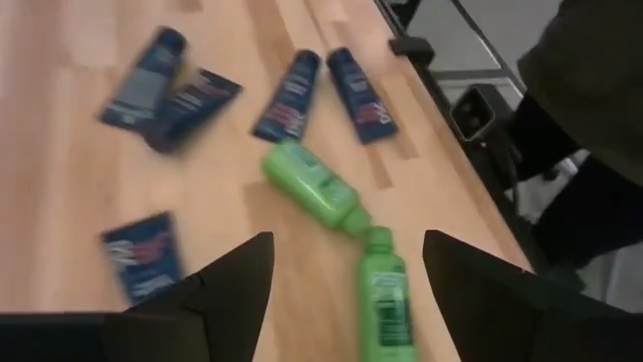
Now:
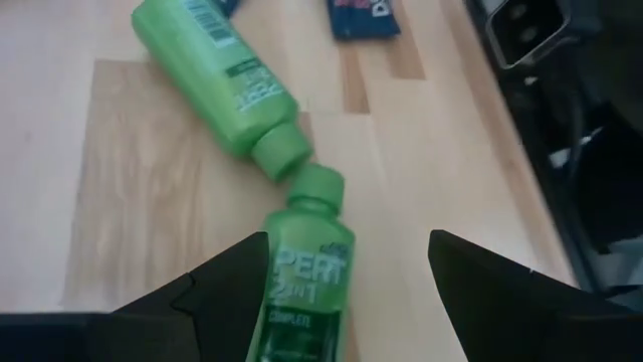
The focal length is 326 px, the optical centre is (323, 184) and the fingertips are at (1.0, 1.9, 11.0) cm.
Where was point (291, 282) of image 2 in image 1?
[382, 288]
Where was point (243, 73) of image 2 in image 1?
[330, 184]
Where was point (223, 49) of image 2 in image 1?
[315, 172]
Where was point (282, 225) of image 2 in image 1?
[368, 262]
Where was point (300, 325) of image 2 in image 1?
[391, 307]
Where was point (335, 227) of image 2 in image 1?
[393, 257]
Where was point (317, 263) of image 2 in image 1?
[392, 277]
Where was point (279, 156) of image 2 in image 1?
[360, 227]
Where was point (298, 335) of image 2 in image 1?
[391, 311]
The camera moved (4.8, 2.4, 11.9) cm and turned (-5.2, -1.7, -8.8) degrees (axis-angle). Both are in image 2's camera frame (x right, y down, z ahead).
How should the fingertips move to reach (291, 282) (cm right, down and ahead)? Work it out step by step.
Same point in image 1: (382, 288)
Lens distortion: small
With the camera's turn undone = (382, 288) rotated by (5.2, 1.7, 8.8) degrees = (376, 265)
Parallax in x = 376 − 291 = 85 px
Pixels from centre = 376 − 323 = 53 px
Depth = (focal length × move right − pixels from centre × move ahead) / parallax = (326 × 4.8 − 53 × 11.9) / 85 = (1564.8 − 630.7) / 85 = 934.1 / 85 = 11.0 cm
Right of the camera = (x − centre x) × depth / focal length = (291 − 323) × 11.0 / 326 = -1.1 cm
Down from the camera = (y − centre y) × depth / focal length = (282 − 184) × 11.0 / 326 = 3.3 cm
Offset = (right, down, depth) − fingertips = (-1.1, 3.3, 11.0) − (1.0, 1.9, 11.0) = (-2.1, 1.4, 0.0) cm
Between the fingers? maybe
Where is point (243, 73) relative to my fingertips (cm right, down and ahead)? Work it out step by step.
Same point in image 1: (330, 184)
Lens distortion: small
With the camera's turn undone = (330, 184) rotated by (5.2, 1.7, 8.8) degrees = (342, 156)
Parallax in x = 342 − 243 = 99 px
Pixels from centre = 342 − 323 = 19 px
Depth = (focal length × move right − pixels from centre × move ahead) / parallax = (326 × 4.8 − 19 × 11.9) / 99 = (1564.8 − 226.1) / 99 = 1338.7 / 99 = 13.5 cm
Right of the camera = (x − centre x) × depth / focal length = (243 − 323) × 13.5 / 326 = -3.3 cm
Down from the camera = (y − centre y) × depth / focal length = (73 − 184) × 13.5 / 326 = -4.6 cm
Offset = (right, down, depth) − fingertips = (-3.3, -4.6, 13.5) − (1.0, 1.9, 11.0) = (-4.3, -6.5, 2.5) cm
Between the fingers? no
